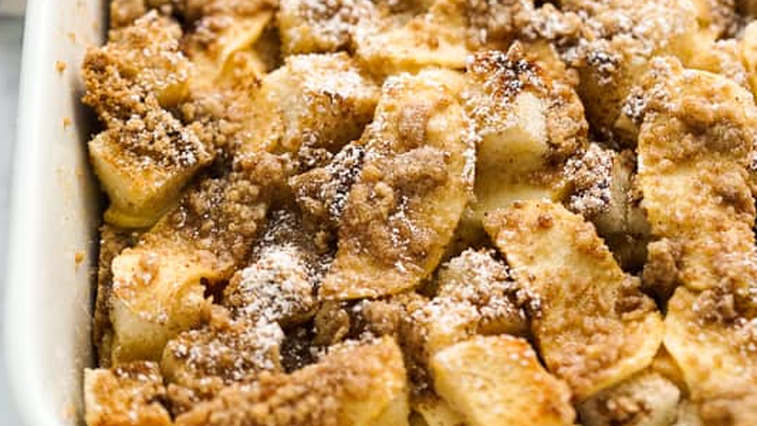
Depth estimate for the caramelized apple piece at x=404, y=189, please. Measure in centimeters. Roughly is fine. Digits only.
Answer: 54
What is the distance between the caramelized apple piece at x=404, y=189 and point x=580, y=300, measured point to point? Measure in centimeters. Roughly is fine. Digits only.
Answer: 5
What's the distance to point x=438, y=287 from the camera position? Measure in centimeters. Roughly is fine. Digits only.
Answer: 54
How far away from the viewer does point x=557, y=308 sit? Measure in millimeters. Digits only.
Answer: 524
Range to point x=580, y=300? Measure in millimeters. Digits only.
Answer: 526
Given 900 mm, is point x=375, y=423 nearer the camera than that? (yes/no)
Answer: Yes
